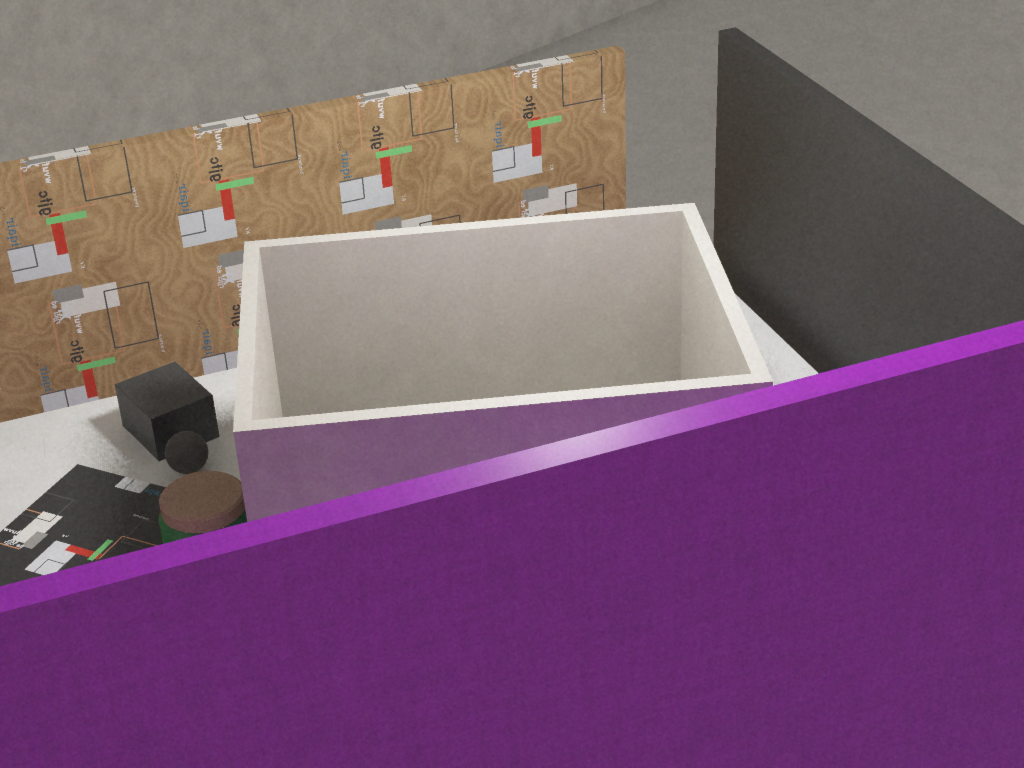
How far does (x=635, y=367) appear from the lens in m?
1.586

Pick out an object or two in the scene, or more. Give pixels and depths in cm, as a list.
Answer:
- ball [186, 452]: 155.1 cm

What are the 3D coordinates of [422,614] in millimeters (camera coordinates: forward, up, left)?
(890, -121, 47)

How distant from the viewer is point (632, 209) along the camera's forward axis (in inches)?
59.41

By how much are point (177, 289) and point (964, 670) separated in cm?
110.1

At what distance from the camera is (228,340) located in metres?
1.967

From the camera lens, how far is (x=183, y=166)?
1840 mm

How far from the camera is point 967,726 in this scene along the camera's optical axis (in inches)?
43.84

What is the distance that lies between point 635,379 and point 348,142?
1.652 feet

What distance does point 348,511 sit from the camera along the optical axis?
0.848 m

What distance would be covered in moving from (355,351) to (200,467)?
0.595 ft

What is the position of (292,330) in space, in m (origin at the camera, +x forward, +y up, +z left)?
(1.526, 0.048, 0.197)

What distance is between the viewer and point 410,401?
1580 millimetres

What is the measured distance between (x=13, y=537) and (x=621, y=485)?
0.749m

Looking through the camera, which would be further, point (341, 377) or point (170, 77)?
point (170, 77)

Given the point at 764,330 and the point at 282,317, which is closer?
the point at 282,317

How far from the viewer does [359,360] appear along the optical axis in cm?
155.0

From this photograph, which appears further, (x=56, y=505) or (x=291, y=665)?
(x=56, y=505)
